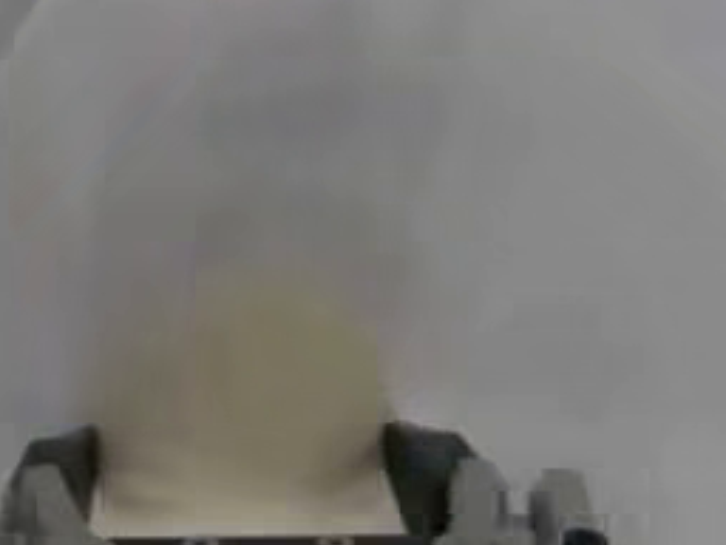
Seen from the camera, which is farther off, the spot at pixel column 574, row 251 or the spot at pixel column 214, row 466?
the spot at pixel column 574, row 251

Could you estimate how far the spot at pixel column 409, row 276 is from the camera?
10.1 inches

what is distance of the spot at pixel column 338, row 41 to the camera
9.4 inches

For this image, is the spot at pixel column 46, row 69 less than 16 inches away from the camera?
yes

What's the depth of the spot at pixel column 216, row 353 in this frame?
9.3 inches

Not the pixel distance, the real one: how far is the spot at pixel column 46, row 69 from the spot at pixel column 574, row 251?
6.0 inches

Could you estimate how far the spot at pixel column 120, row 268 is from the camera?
8.8 inches

